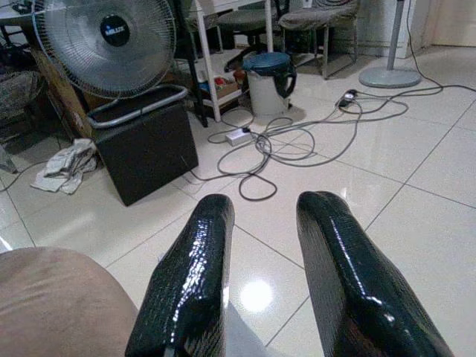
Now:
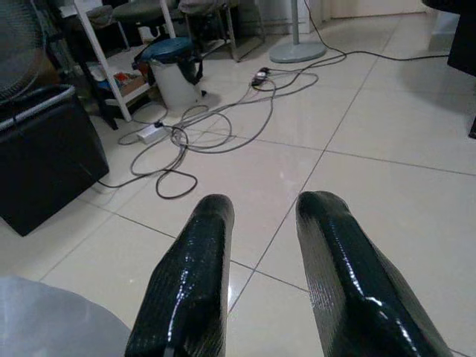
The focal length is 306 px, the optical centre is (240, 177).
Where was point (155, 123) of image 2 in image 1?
[242, 128]
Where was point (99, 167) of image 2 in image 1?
[192, 160]
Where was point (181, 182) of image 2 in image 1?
[261, 187]
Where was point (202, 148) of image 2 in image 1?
[284, 159]
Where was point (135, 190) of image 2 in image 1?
[220, 187]
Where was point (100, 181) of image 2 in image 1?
[192, 171]
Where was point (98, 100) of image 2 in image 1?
[197, 99]
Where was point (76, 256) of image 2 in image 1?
[167, 233]
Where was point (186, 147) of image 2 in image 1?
[269, 155]
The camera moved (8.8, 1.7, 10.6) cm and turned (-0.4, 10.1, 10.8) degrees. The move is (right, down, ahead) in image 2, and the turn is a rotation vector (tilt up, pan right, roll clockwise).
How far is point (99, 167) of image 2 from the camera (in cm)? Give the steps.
Same point in image 1: (192, 160)
Lens distortion: small
Corrected for the turn = (192, 160) rotated by (0.4, -10.1, -10.8) degrees = (132, 172)
Disparity in x = 132 - 99 = 33 px
Pixels from centre = 132 - 240 = -108 px
Depth = (focal length * move right - pixels from centre * move ahead) / disparity = (306 * 8.8 - (-108) * 10.6) / 33 = (2692.8 - (-1144.8)) / 33 = 3837.6 / 33 = 116.3 cm
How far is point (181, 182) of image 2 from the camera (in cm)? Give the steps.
Same point in image 1: (261, 187)
Lens distortion: small
Corrected for the turn = (261, 187) rotated by (0.4, -10.1, -10.8) degrees = (209, 186)
Disparity in x = 209 - 181 = 28 px
Pixels from centre = 209 - 240 = -31 px
Depth = (focal length * move right - pixels from centre * move ahead) / disparity = (306 * 8.8 - (-31) * 10.6) / 28 = (2692.8 - (-328.6)) / 28 = 3021.4 / 28 = 107.9 cm
